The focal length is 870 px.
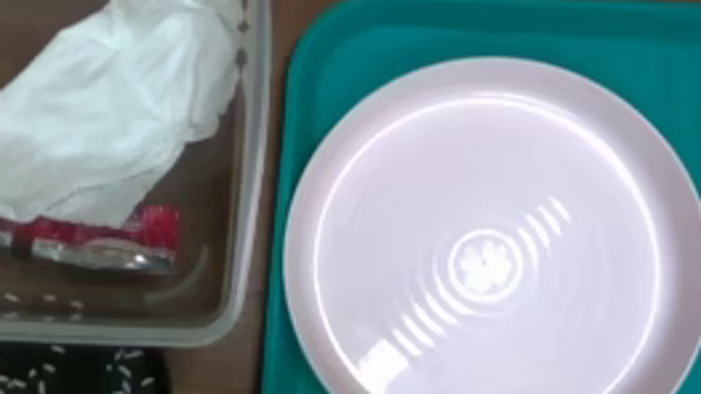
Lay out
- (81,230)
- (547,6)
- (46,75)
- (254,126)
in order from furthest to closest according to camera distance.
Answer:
1. (547,6)
2. (46,75)
3. (81,230)
4. (254,126)

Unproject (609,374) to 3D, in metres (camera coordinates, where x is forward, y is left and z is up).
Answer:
(0.410, -0.114, -0.080)

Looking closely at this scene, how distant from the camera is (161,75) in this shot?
0.40 metres

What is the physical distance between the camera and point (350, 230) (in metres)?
0.41

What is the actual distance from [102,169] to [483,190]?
0.18 meters

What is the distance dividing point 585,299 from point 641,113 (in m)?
0.09

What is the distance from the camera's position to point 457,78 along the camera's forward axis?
414 mm

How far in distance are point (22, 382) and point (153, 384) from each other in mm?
63

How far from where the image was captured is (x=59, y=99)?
393mm

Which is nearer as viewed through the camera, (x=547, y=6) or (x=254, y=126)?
(x=254, y=126)

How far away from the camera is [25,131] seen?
388 mm

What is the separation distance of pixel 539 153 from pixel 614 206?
0.04 m

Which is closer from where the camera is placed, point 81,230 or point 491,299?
point 81,230

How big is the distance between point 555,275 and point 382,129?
10.4cm

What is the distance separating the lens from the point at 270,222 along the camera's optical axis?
1.347ft

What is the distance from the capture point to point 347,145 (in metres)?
0.41

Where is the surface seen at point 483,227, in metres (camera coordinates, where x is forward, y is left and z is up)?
(0.418, -0.060, -0.015)

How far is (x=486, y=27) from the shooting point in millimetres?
433

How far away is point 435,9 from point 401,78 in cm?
4.3

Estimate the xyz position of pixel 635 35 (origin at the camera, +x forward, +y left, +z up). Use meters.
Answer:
(0.440, -0.132, 0.076)

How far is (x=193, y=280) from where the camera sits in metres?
0.41

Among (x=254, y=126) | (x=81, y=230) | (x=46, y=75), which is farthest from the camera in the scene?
(x=46, y=75)

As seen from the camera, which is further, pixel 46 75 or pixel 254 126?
pixel 46 75
